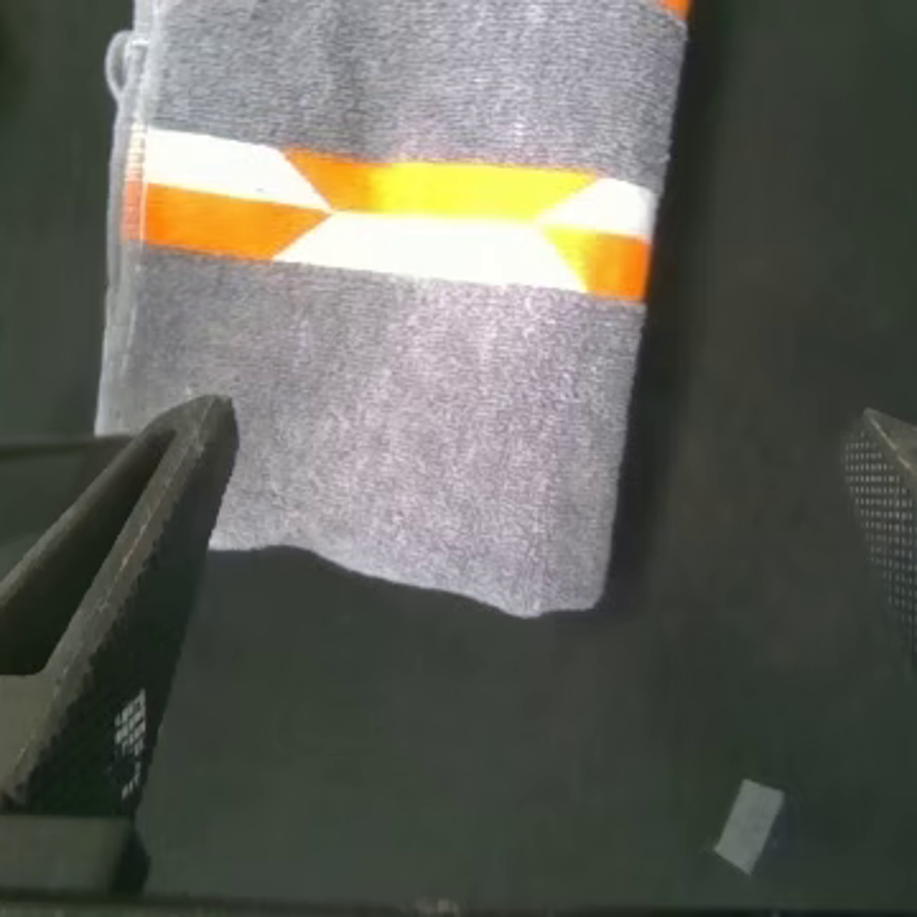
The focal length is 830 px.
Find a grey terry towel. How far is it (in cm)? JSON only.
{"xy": [390, 164], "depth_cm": 23.5}
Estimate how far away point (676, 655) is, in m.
0.270
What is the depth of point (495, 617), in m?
0.280
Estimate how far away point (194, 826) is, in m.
0.316
